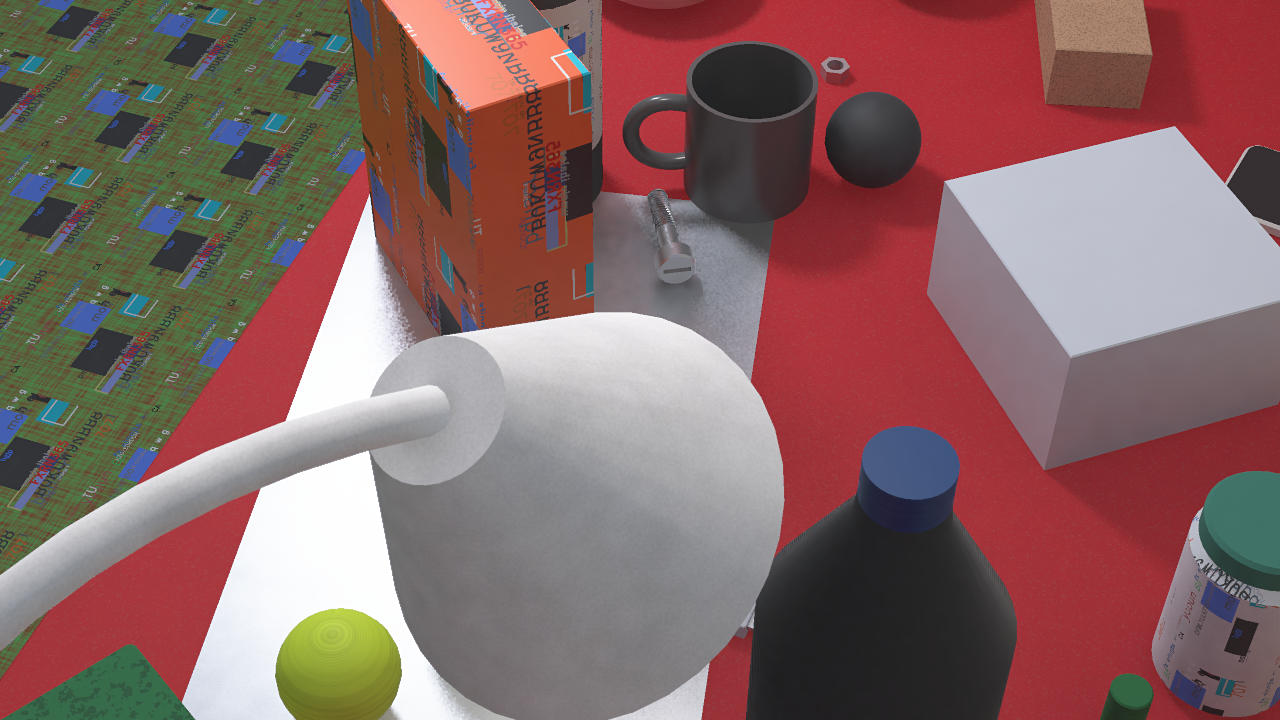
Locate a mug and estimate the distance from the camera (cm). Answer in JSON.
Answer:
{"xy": [735, 149], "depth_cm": 110.1}

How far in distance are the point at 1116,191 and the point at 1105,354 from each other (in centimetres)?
11.9

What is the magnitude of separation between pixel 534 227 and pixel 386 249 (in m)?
0.178

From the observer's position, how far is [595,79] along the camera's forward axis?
42.96 inches

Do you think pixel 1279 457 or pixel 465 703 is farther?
pixel 1279 457

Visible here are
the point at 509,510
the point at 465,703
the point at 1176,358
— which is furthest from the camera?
the point at 1176,358

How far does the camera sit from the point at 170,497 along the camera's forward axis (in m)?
0.435

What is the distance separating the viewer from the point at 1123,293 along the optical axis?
3.210 feet

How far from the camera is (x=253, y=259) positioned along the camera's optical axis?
240.0 centimetres

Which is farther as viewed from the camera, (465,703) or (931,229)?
(931,229)

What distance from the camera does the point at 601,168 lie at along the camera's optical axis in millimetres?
1150

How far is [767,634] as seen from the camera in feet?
2.114

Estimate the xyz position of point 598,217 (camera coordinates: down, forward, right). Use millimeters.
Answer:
(-84, 1142, -24)

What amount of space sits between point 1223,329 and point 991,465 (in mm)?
135

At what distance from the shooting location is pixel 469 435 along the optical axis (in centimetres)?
48.4

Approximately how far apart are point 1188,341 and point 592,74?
0.354 metres

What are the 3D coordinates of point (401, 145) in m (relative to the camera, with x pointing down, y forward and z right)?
(-0.111, 1.009, -0.124)

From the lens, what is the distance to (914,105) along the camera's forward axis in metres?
1.218
